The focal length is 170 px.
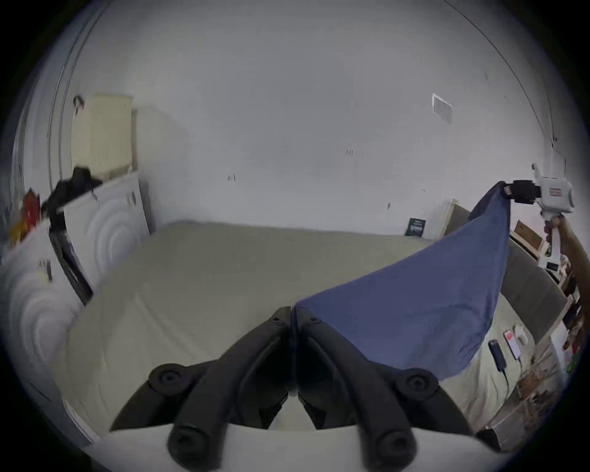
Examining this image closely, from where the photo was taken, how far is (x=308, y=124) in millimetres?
784

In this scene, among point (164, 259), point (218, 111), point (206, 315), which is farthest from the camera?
point (218, 111)

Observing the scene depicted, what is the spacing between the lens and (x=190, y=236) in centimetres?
81.1

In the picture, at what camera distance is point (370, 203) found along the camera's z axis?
39.98 inches

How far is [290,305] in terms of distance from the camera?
51.1 centimetres

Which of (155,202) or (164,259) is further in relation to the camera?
(155,202)

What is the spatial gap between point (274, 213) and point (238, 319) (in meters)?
0.684

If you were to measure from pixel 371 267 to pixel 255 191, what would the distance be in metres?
0.720

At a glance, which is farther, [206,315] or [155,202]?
[155,202]

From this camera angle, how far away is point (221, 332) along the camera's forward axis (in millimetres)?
395

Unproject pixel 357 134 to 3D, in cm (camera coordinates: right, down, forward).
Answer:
(34.3, -56.1, 81.4)

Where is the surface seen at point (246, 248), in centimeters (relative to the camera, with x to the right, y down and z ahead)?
(-22.3, 5.3, 77.5)

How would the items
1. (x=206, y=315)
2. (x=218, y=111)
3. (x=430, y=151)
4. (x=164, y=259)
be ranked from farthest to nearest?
(x=430, y=151)
(x=218, y=111)
(x=164, y=259)
(x=206, y=315)

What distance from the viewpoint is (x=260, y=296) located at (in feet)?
1.746

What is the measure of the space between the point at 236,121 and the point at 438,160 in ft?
4.331

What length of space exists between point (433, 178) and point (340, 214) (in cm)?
76.1

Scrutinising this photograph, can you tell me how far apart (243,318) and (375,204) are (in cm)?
97.5

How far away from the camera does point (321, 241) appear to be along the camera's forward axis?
906 mm

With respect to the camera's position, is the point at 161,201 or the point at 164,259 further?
the point at 161,201

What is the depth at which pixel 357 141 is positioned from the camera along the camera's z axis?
2.738 feet

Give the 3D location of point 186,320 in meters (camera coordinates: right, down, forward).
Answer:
(-0.311, 0.241, 0.401)

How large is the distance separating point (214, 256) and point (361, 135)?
0.967m

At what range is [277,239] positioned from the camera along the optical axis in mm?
876
